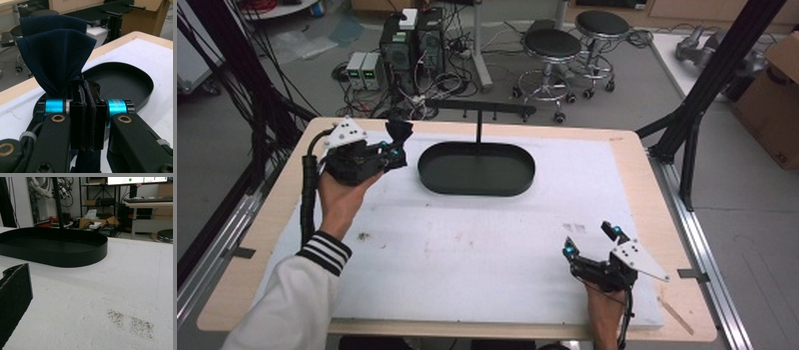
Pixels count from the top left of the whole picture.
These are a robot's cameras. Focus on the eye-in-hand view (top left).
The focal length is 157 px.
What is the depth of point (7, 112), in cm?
34.3
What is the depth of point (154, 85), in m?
0.393
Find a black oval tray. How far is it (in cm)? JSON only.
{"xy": [130, 84], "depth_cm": 39.7}
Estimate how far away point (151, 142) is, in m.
0.060
